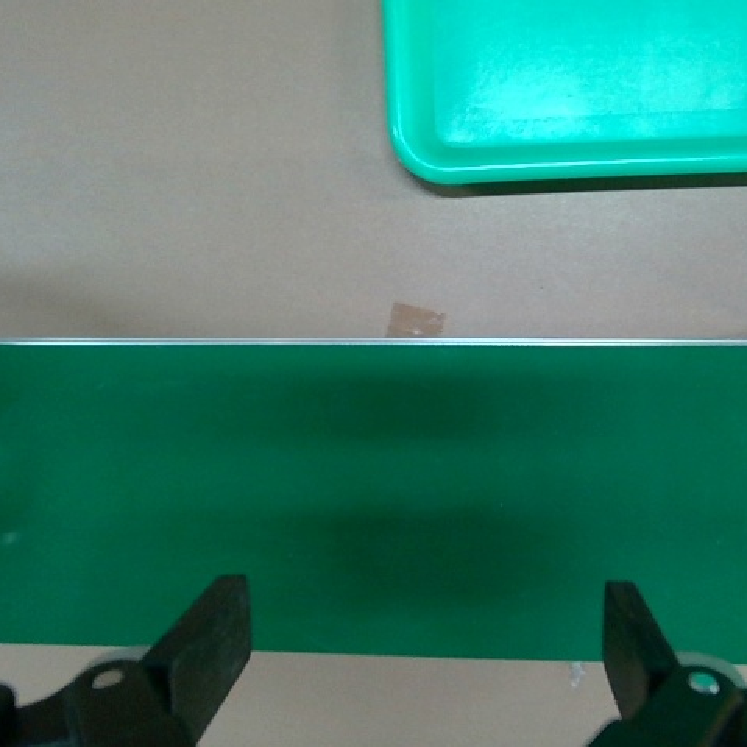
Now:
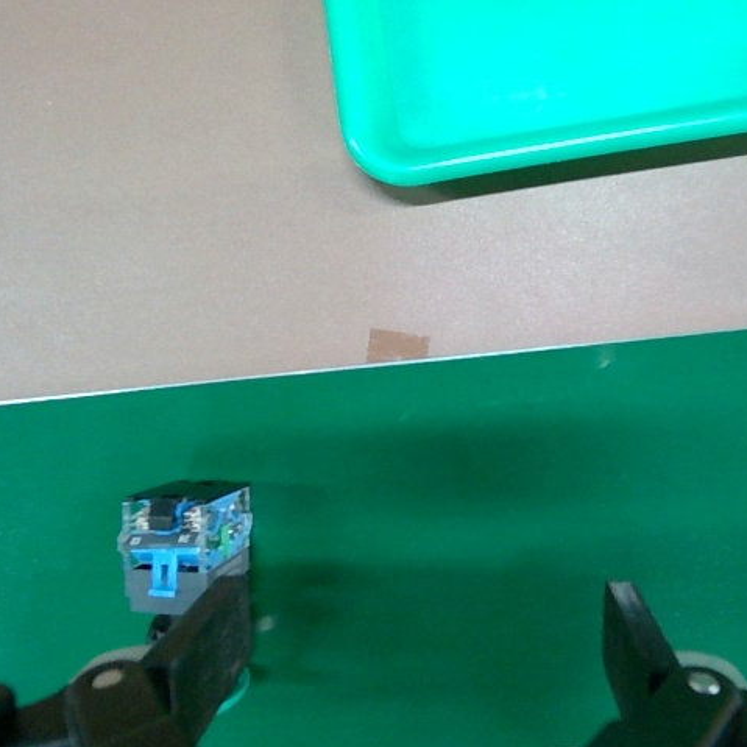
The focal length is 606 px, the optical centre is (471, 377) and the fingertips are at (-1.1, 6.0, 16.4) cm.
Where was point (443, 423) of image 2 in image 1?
[462, 397]
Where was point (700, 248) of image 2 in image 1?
[685, 263]
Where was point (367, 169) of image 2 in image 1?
[407, 164]
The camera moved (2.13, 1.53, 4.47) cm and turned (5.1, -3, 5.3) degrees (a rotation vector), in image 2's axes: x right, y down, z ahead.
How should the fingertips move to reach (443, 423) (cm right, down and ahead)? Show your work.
In image 1: (462, 397)
Lens distortion: small
Corrected for the turn = (462, 397) rotated by (-5.1, 3, -5.3) degrees = (498, 451)
Parallax in x = 498 - 443 = 55 px
Pixels from centre = 498 - 471 = 27 px
Depth = (focal length × move right - pixels from centre × move ahead) / parallax = (606 × 2.13 - 27 × 4.47) / 55 = (1290.78 - 120.69) / 55 = 1170.09 / 55 = 21.3 cm
Right of the camera = (x - centre x) × depth / focal length = (443 - 471) × 21.3 / 606 = -1.0 cm
Down from the camera = (y - centre y) × depth / focal length = (423 - 377) × 21.3 / 606 = 1.6 cm
From the fingertips = (right, down, depth) - fingertips = (-1.0, 1.6, 21.3) - (-1.1, 6.0, 16.4) = (0.1, -4.4, 4.9) cm
Between the fingers? no
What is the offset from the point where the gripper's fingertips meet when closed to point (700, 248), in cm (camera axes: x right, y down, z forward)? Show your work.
In image 1: (685, 263)
Lens distortion: small
Corrected for the turn = (685, 263) rotated by (-5.1, 3, -5.3) degrees = (709, 296)
Parallax in y = 296 - 248 = 48 px
Pixels from centre = 296 - 377 = -81 px
Depth = (focal length × move down - pixels from centre × move ahead) / parallax = (606 × 1.53 - (-81) × 4.47) / 48 = (927.18 - (-362.07)) / 48 = 1289.25 / 48 = 26.9 cm
Right of the camera = (x - centre x) × depth / focal length = (700 - 471) × 26.9 / 606 = 10.2 cm
Down from the camera = (y - centre y) × depth / focal length = (248 - 377) × 26.9 / 606 = -5.7 cm
From the fingertips = (right, down, depth) - fingertips = (10.2, -5.7, 26.9) - (-1.1, 6.0, 16.4) = (11.3, -11.7, 10.5) cm
Between the fingers? no
